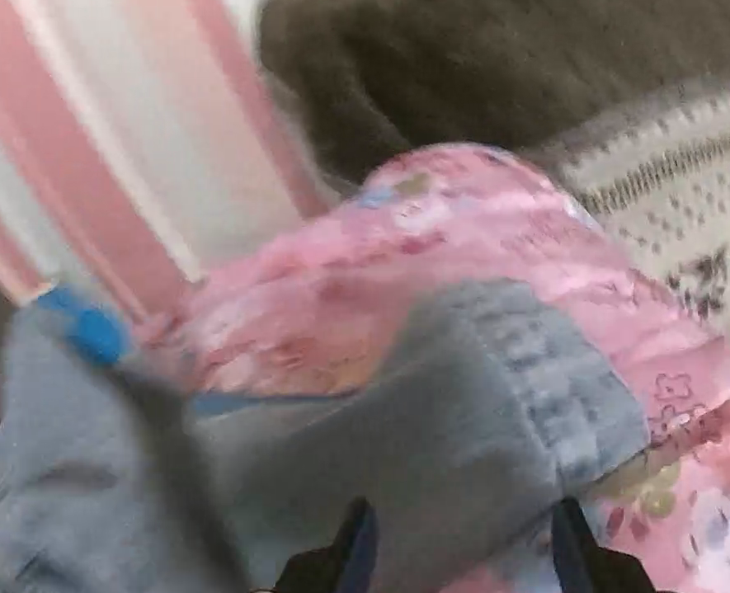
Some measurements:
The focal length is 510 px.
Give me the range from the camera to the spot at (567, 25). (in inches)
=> 13.0
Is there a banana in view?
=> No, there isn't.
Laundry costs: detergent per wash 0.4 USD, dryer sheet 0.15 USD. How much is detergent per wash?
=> Detergent costs 0.4 USD per wash.
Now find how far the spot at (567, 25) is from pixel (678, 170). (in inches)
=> 8.2
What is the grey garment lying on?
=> It is lying on pink fabric with a floral pattern.
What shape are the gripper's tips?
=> They are dark and taper towards the top.
